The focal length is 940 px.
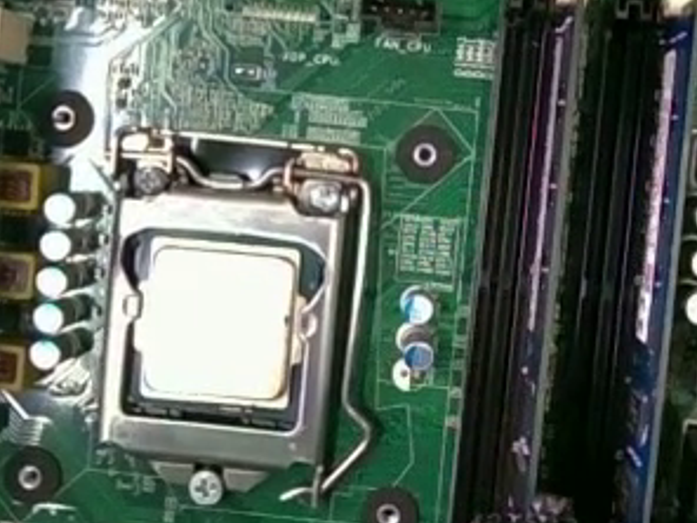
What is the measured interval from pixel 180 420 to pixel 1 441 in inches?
1.56

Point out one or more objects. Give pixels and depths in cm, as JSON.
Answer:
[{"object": "processor socket", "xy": [215, 321], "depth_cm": 19.4}]

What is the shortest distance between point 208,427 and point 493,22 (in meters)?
0.101

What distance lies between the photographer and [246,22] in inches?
7.62

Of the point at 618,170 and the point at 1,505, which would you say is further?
the point at 1,505

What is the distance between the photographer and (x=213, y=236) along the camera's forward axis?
0.633ft

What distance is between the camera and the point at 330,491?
20.0cm

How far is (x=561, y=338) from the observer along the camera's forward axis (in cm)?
18.7

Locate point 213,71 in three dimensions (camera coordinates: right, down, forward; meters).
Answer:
(-0.028, -0.039, 0.195)

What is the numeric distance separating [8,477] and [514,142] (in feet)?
0.414

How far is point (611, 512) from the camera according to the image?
18.1 centimetres

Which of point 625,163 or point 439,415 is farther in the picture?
point 439,415

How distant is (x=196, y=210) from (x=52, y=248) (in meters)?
0.029

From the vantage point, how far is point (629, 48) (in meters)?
0.175

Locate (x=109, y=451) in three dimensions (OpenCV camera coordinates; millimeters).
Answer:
(-49, 39, 205)

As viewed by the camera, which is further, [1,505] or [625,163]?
[1,505]

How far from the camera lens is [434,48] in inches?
7.45

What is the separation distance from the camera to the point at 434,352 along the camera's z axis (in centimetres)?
19.4
